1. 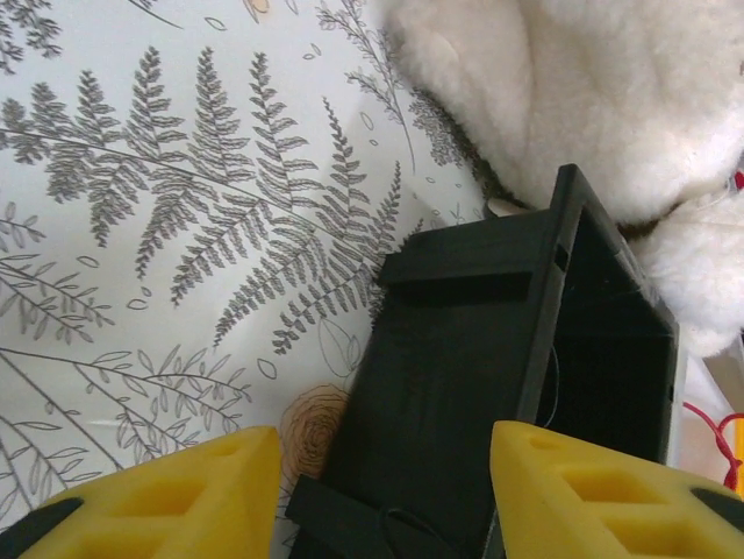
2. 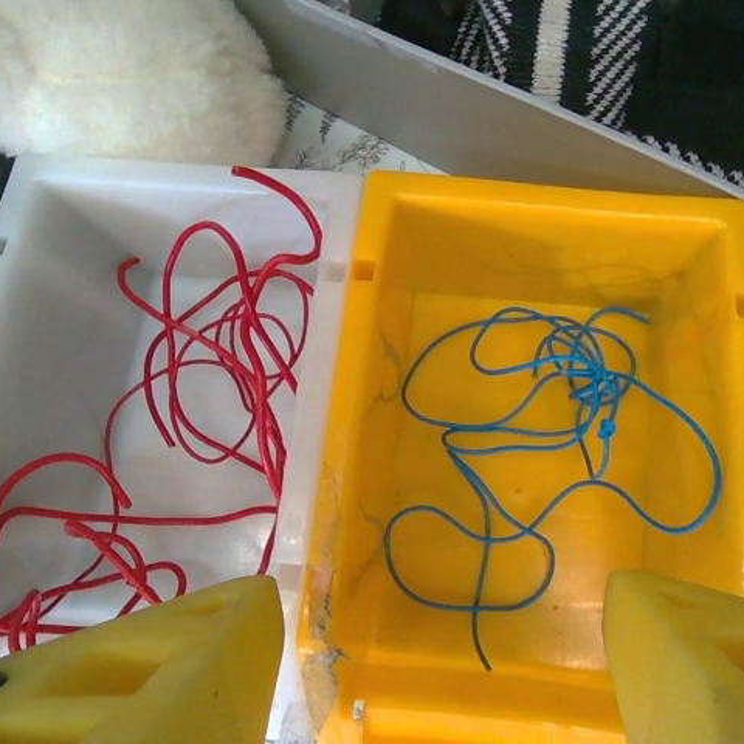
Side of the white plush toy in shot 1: right.
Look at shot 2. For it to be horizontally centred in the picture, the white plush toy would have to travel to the right.
